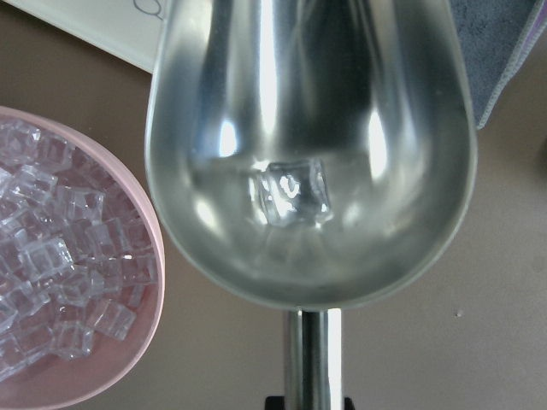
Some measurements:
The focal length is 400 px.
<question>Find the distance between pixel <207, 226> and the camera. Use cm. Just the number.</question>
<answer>11.7</answer>
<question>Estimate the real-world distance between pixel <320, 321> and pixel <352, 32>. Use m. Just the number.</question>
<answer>0.091</answer>
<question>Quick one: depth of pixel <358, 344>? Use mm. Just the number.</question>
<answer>373</answer>
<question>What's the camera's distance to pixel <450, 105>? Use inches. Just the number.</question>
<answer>8.9</answer>
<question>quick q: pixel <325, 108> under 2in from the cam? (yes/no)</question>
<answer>no</answer>
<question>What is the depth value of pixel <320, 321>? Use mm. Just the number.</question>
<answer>108</answer>
